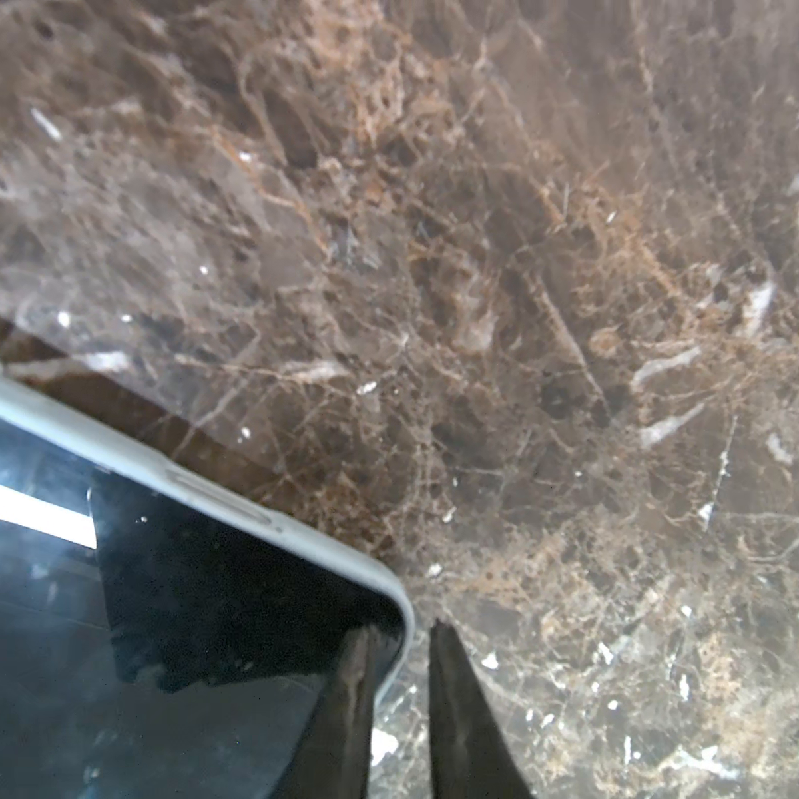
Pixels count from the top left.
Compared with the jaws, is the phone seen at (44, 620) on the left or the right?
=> left
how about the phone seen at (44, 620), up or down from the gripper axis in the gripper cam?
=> up
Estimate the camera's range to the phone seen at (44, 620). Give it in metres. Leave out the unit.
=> 0.07
